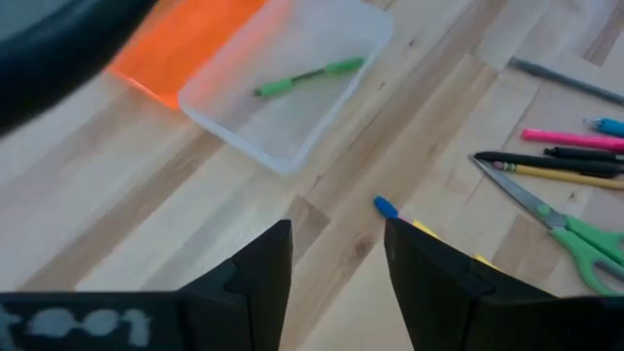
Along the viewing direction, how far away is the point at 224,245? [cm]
27.9 centimeters
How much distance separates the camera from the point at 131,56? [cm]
35.9 centimeters
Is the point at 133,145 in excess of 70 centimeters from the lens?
no
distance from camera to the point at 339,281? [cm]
26.7 centimeters
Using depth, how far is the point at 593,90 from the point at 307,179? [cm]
33.3 centimeters
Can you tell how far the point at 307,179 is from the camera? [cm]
30.4 centimeters
